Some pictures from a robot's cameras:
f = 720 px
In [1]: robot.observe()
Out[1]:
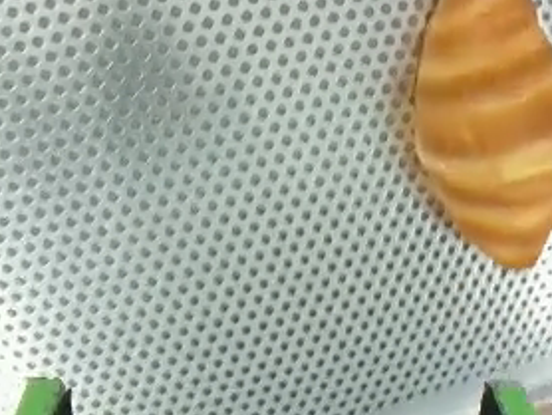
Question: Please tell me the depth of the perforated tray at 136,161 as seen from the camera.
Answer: approximately 29.9cm

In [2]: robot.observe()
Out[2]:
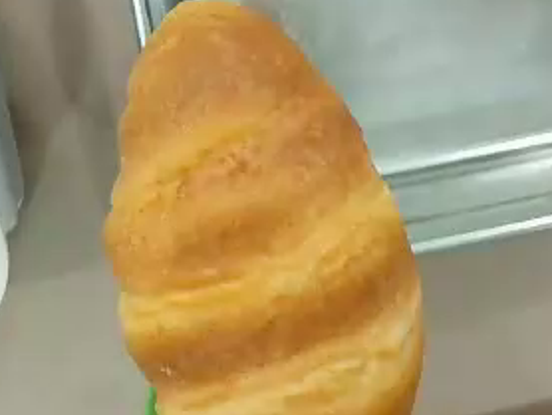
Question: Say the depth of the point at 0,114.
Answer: approximately 22.7cm

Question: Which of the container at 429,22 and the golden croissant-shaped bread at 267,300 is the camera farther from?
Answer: the container

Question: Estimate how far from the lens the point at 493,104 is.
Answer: approximately 26.3cm

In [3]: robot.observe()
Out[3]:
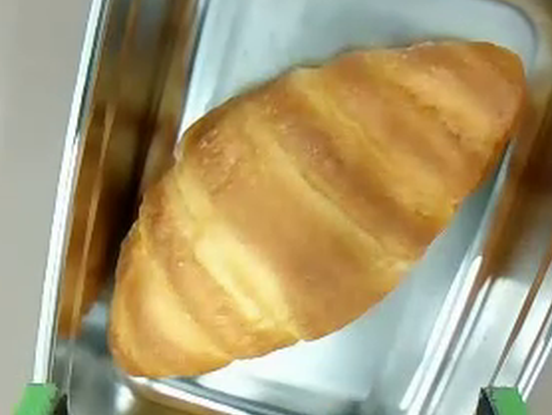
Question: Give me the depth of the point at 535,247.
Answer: approximately 18.3cm

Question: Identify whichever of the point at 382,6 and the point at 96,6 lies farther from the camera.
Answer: the point at 382,6

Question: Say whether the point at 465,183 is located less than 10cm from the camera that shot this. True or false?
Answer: false

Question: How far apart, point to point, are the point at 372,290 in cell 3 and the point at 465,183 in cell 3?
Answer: approximately 3.7cm

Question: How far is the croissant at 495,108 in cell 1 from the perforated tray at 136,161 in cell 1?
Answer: approximately 15.0cm

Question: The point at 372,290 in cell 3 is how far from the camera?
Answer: approximately 18.2cm

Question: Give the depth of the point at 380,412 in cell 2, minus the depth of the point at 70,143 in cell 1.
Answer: -18.5cm

